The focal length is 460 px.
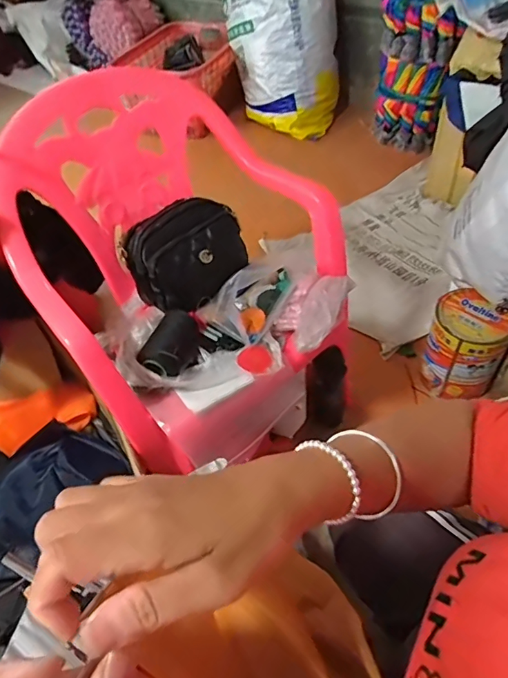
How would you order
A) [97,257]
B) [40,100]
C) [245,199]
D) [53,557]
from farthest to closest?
[245,199], [97,257], [40,100], [53,557]

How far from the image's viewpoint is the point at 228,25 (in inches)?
70.24

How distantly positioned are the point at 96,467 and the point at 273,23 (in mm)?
1597

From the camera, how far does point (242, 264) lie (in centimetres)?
81.9

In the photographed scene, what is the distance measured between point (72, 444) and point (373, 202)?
1.064 metres

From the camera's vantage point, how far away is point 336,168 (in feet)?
5.936

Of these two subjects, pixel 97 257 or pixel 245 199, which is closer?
pixel 97 257

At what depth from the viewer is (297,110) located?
5.693 ft

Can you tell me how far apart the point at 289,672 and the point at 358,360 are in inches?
32.51

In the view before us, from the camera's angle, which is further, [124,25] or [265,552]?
[124,25]

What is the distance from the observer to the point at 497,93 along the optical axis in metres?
1.074

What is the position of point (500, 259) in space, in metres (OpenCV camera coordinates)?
(0.420, -0.135, 0.793)

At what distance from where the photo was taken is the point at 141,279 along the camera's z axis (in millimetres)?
752

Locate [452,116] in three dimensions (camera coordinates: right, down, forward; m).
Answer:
(0.531, -0.596, 1.243)

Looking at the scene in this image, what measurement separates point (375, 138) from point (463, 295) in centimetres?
96.7

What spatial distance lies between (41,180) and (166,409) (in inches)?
15.97

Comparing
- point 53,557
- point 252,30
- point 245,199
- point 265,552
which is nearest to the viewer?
point 53,557

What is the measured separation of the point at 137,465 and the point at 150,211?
449 mm

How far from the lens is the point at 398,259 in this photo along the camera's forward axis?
4.123 ft

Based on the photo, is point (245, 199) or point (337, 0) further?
point (337, 0)

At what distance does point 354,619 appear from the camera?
371 mm

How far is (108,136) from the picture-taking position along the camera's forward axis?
761 millimetres

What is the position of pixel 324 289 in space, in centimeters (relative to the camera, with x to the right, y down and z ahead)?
(11.7, -8.3, 77.9)
